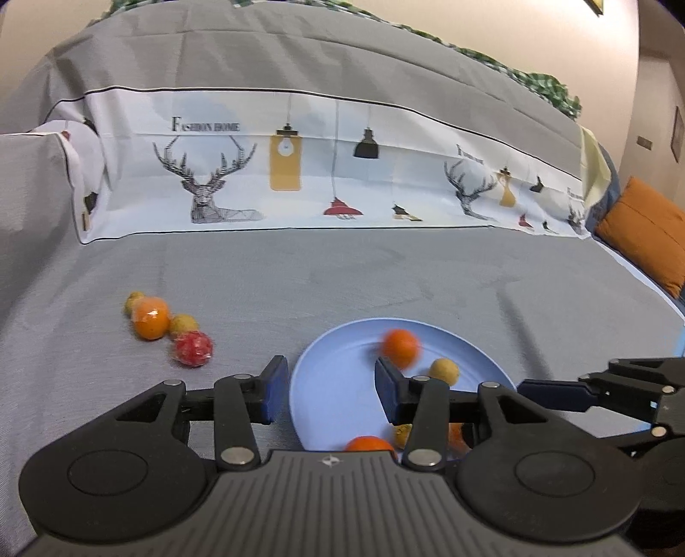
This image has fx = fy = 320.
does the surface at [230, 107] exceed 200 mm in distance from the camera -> Yes
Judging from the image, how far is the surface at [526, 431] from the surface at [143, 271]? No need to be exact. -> 398 mm
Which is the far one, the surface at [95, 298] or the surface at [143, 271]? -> The surface at [143, 271]
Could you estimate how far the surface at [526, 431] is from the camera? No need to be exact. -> 60 mm
